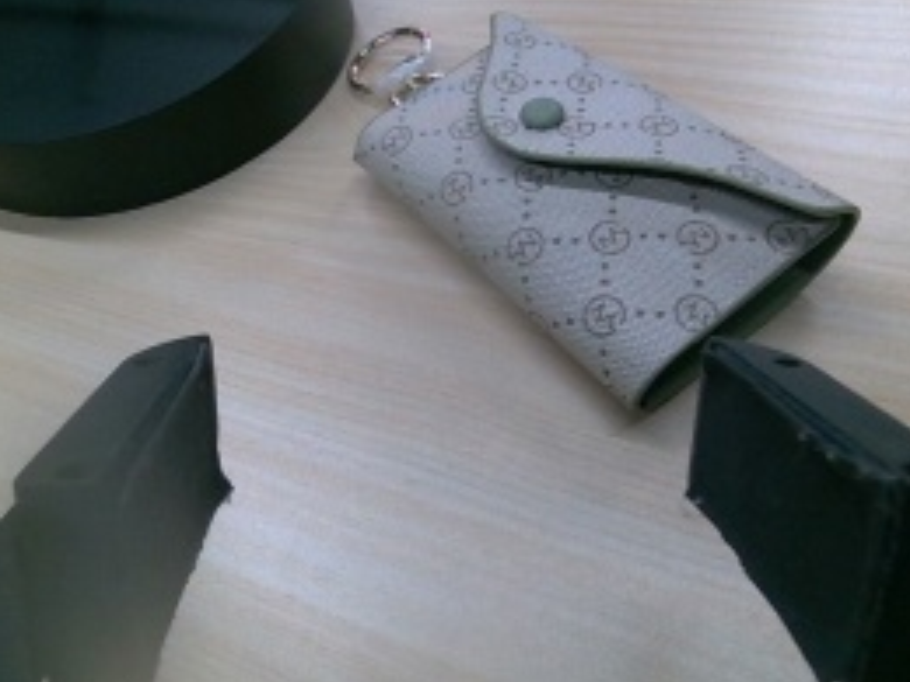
(1) What's the biggest dimension of the grey key pouch at [600, 211], in cm? Leave out the unit.
Solution: 10.0
(2) narrower than 4 centimeters, the grey key pouch at [600, 211]?
Solution: no
